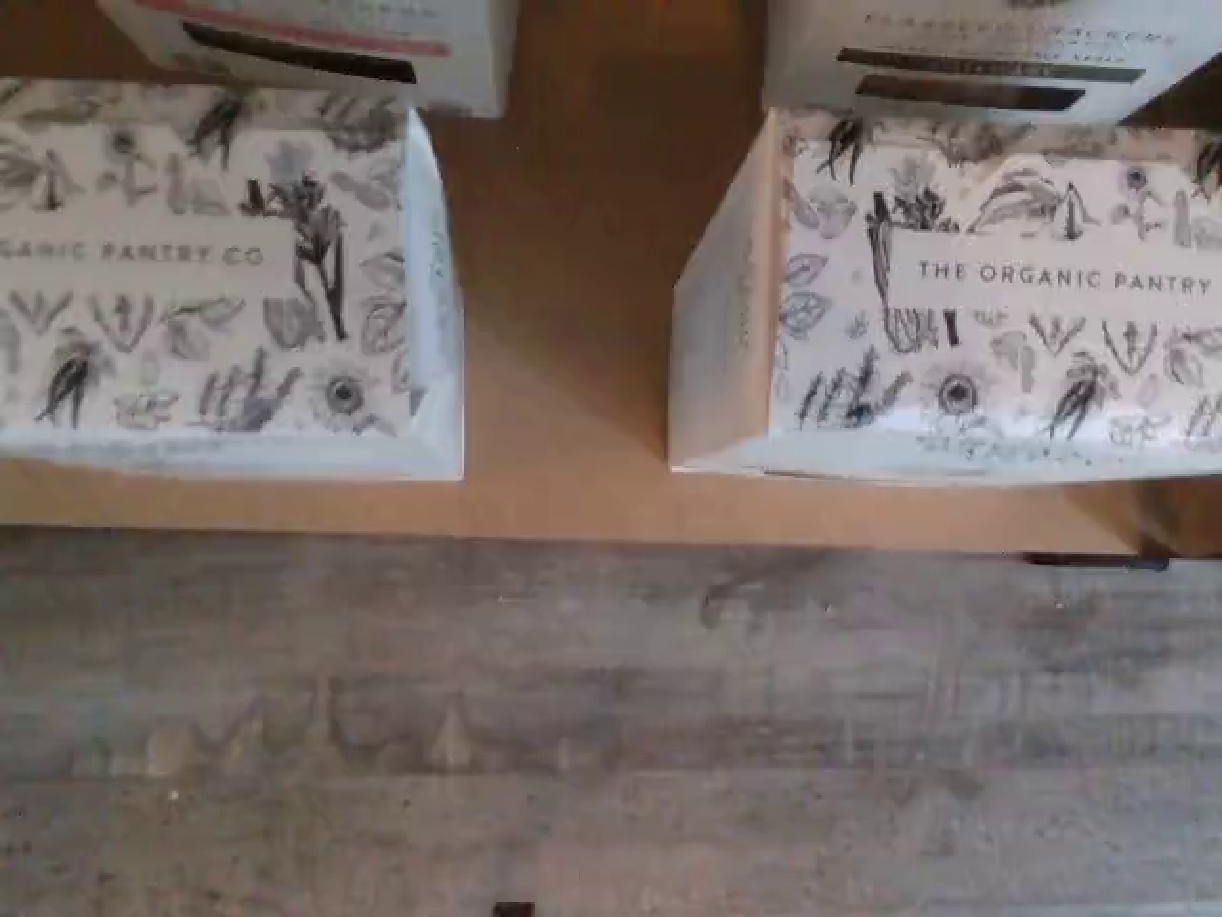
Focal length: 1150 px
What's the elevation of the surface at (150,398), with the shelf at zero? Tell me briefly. The surface at (150,398) is 0.18 metres above the shelf.
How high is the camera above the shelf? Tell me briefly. The lens's height over the shelf is 0.40 metres.
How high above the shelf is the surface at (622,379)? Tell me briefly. The surface at (622,379) is 0.00 metres above the shelf.
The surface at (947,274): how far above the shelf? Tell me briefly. The surface at (947,274) is 0.19 metres above the shelf.
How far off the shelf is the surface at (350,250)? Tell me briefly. Relative to the shelf, the height of the surface at (350,250) is 0.19 metres.
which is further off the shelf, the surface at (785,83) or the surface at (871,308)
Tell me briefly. The one that's higher is the surface at (871,308).
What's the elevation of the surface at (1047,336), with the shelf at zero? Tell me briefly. Measured up from the shelf, the surface at (1047,336) is at 0.19 metres.
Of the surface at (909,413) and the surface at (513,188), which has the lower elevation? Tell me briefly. Of the surface at (909,413) and the surface at (513,188), the surface at (513,188) is lower.
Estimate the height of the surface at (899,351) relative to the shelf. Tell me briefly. Relative to the shelf, the height of the surface at (899,351) is 0.19 metres.
